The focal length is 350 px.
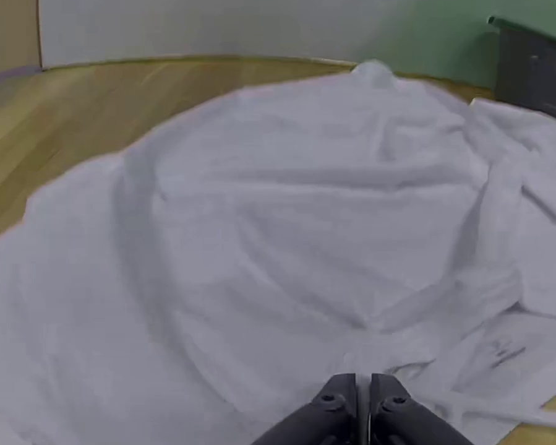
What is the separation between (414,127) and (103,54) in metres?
0.575

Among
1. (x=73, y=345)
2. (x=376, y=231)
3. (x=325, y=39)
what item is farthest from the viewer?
(x=325, y=39)

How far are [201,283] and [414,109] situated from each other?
0.333 meters

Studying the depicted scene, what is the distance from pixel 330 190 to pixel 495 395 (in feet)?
0.578

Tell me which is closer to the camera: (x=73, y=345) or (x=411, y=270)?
(x=73, y=345)

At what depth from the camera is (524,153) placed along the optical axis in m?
0.276

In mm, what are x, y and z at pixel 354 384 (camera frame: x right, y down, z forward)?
(21, 49, 98)

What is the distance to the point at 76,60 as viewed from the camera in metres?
0.581

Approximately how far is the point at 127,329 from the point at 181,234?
7.1cm

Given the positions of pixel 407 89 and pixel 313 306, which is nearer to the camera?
pixel 313 306

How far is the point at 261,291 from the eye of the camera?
7.23 inches

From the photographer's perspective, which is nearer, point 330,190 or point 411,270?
point 411,270

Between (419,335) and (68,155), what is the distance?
0.340 metres

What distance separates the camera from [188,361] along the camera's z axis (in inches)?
6.00

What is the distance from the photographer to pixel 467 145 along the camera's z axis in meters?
0.313

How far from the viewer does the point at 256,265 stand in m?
0.198

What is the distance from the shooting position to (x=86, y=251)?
0.655ft

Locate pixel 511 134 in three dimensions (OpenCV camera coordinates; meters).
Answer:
(0.228, -0.091, 0.289)

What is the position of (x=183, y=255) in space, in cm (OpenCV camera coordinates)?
(-5.5, 1.9, 20.3)

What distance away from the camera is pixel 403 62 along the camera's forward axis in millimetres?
583

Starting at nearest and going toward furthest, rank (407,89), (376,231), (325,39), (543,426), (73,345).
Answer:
1. (543,426)
2. (73,345)
3. (376,231)
4. (407,89)
5. (325,39)

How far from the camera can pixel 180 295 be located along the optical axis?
0.182 metres

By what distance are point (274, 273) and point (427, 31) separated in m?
0.579
